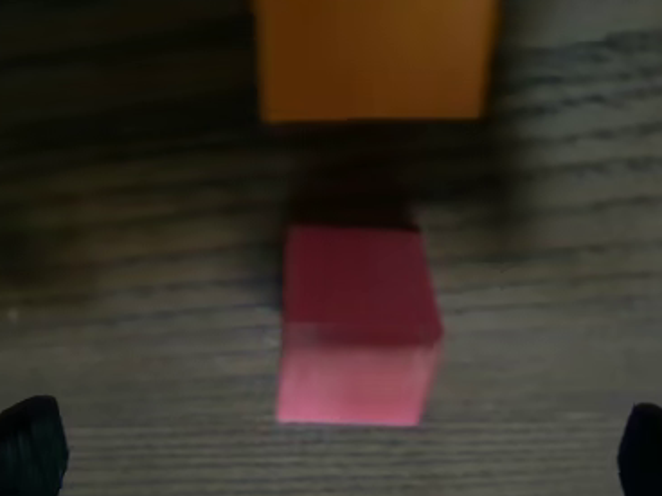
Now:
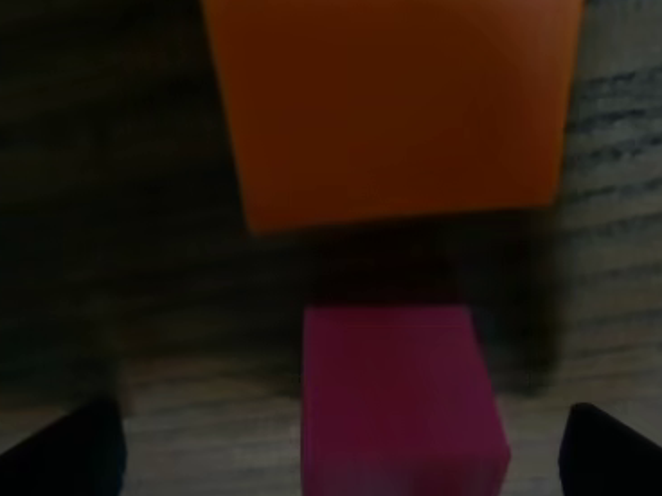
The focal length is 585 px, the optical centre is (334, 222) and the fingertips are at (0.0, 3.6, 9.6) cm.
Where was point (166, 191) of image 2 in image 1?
[185, 112]
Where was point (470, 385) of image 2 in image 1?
[416, 288]
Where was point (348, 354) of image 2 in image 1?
[322, 258]
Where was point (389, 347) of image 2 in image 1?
[354, 255]
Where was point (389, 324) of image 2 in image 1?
[355, 240]
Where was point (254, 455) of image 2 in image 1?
[233, 364]
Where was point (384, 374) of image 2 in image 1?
[349, 272]
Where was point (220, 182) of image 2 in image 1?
[229, 108]
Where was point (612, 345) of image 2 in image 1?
[533, 278]
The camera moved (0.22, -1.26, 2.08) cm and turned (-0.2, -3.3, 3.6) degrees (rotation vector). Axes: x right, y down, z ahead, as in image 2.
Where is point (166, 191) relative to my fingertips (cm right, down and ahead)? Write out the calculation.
Same point in image 1: (185, 112)
Lens distortion: small
Corrected for the turn = (185, 112) rotated by (0.2, 3.3, -3.6) degrees = (214, 120)
Shift in y = 120 - 191 = -71 px
Pixels from centre = 120 - 222 = -102 px
Depth = (focal length × move down - pixels from centre × move ahead) / shift = (585 × (-1.26) - (-102) × 2.08) / (-71) = (-737.1 - (-212.16)) / (-71) = -524.94 / (-71) = 7.4 cm
Right of the camera = (x - centre x) × depth / focal length = (166 - 334) × 7.4 / 585 = -2.1 cm
Down from the camera = (y - centre y) × depth / focal length = (191 - 222) × 7.4 / 585 = -0.4 cm
Offset = (right, down, depth) - fingertips = (-2.1, -0.4, 7.4) - (0.0, 3.6, 9.6) = (-2.1, -4.0, -2.2) cm
Between the fingers? no
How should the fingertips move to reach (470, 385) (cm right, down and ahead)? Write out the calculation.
Same point in image 1: (416, 288)
Lens distortion: small
Corrected for the turn = (416, 288) rotated by (0.2, 3.3, -3.6) degrees = (455, 280)
Shift in y = 280 - 385 = -105 px
Pixels from centre = 280 - 222 = 58 px
Depth = (focal length × move down - pixels from centre × move ahead) / shift = (585 × (-1.26) - 58 × 2.08) / (-105) = (-737.1 - 120.64) / (-105) = -857.74 / (-105) = 8.2 cm
Right of the camera = (x - centre x) × depth / focal length = (470 - 334) × 8.2 / 585 = 1.9 cm
Down from the camera = (y - centre y) × depth / focal length = (385 - 222) × 8.2 / 585 = 2.3 cm
Offset = (right, down, depth) - fingertips = (1.9, 2.3, 8.2) - (0.0, 3.6, 9.6) = (1.9, -1.3, -1.4) cm
Between the fingers? maybe
